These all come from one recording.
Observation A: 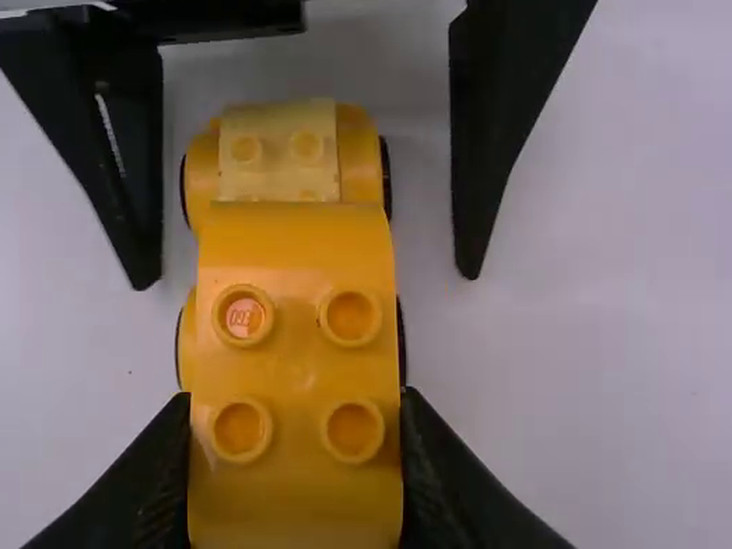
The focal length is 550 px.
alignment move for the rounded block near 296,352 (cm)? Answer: 0 cm right and 2 cm up
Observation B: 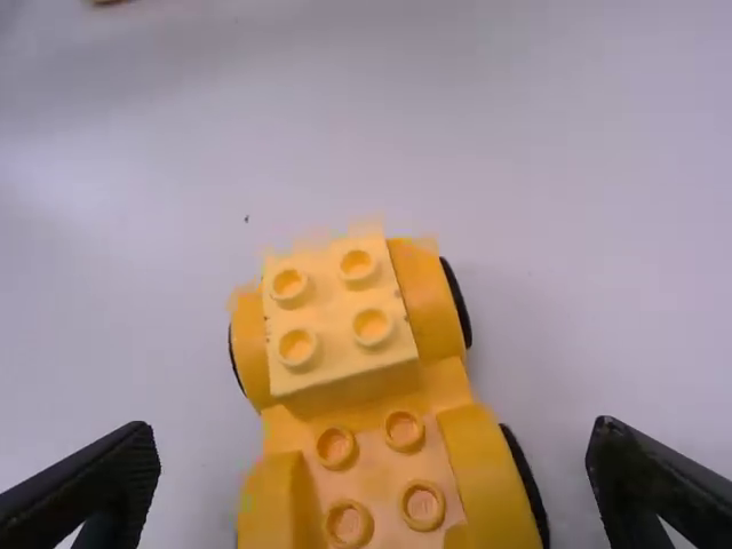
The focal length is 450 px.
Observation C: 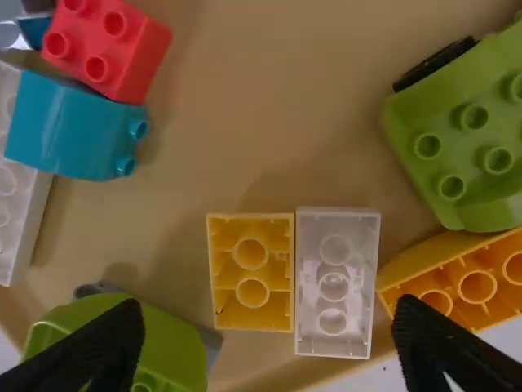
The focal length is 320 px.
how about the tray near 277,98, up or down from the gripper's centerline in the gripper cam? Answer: up
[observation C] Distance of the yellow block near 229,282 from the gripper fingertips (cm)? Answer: 4 cm
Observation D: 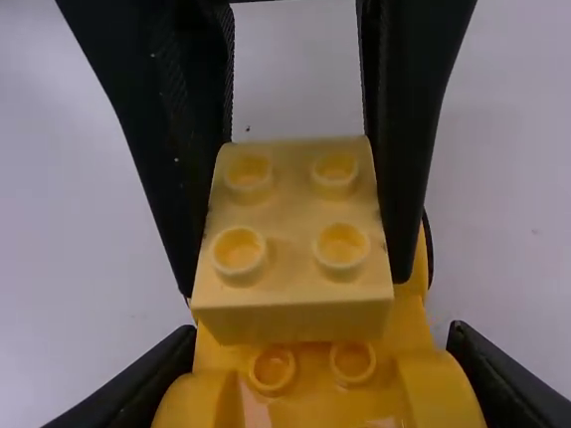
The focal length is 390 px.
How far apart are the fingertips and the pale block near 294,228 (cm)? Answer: 4 cm
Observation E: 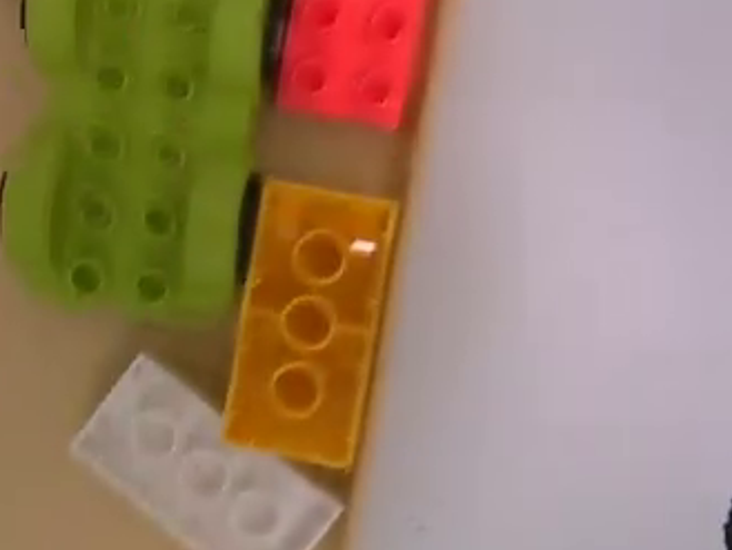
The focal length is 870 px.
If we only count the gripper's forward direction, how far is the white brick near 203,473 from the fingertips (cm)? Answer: 9 cm
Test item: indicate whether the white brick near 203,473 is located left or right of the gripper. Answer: left
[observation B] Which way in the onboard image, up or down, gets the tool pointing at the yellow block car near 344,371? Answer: up
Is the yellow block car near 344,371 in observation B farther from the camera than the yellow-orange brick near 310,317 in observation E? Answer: no
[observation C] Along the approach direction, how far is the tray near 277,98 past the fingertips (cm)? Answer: 6 cm
